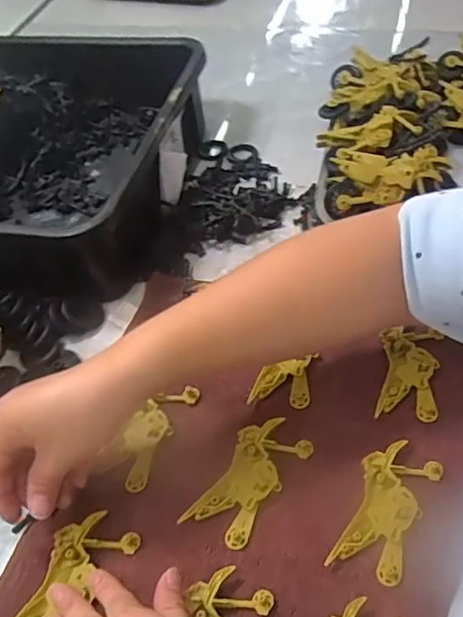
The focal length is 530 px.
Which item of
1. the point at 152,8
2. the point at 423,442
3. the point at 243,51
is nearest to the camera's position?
the point at 423,442

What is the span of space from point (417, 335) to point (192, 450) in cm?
19.8

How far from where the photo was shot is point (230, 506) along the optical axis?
1.212ft

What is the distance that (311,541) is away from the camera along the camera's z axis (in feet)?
1.14

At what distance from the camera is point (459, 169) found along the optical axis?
613 millimetres

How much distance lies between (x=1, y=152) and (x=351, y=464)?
2.050 ft

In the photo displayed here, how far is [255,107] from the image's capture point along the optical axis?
77.7 cm

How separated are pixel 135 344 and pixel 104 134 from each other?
485 millimetres

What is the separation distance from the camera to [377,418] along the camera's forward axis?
388 mm

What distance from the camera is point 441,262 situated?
1.065 ft

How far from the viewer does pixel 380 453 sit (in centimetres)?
37.4

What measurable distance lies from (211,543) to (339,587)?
95mm

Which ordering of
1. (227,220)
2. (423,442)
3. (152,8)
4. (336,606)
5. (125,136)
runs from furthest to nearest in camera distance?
(152,8) → (125,136) → (227,220) → (423,442) → (336,606)

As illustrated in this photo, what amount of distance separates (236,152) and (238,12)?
461 millimetres

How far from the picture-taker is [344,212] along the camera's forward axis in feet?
1.78

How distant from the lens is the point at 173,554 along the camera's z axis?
35.9cm

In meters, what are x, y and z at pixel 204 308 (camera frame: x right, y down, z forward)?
(-0.015, 0.004, 0.348)

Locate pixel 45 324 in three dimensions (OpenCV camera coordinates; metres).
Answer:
(-0.170, 0.022, 0.514)

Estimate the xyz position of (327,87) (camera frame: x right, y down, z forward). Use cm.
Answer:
(13.9, -29.4, 77.2)

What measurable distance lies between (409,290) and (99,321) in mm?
309

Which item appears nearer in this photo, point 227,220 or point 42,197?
point 227,220

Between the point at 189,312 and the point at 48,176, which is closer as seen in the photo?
the point at 189,312

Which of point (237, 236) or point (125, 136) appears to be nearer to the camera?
point (237, 236)
